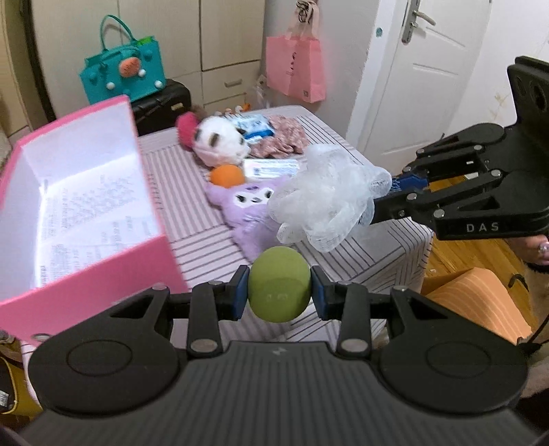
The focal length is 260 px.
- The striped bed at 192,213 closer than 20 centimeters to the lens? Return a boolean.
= false
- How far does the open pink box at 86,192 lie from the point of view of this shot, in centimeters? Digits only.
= 31.3
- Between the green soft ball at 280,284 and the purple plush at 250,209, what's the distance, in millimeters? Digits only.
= 157
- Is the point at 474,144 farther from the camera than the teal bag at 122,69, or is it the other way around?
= teal bag at 122,69
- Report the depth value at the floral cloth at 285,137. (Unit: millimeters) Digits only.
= 398
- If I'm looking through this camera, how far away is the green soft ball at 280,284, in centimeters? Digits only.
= 13.3
